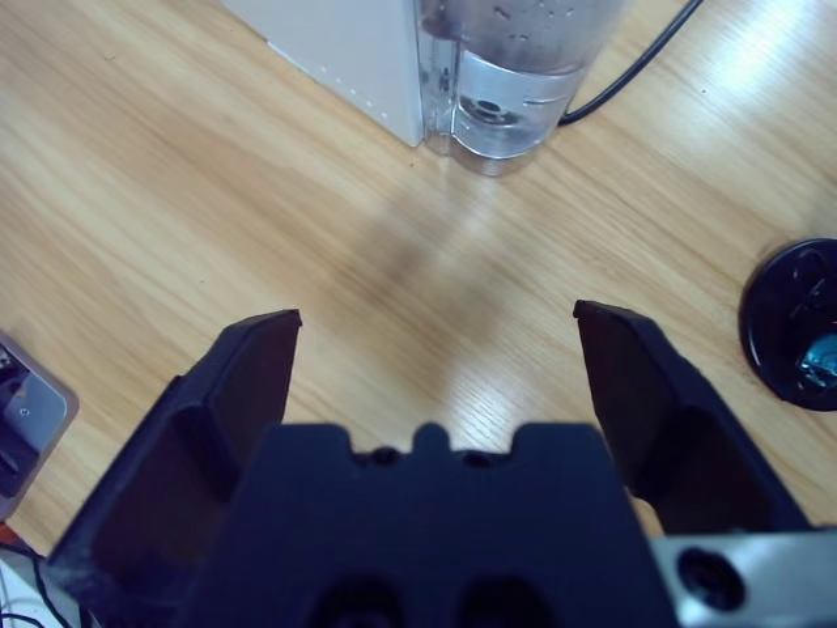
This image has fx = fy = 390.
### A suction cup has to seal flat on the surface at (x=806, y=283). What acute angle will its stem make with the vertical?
approximately 7°

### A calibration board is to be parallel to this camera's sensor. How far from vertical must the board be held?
approximately 85°

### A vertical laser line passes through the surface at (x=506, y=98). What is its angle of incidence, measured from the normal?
approximately 87°

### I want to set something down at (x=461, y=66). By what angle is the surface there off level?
approximately 84°

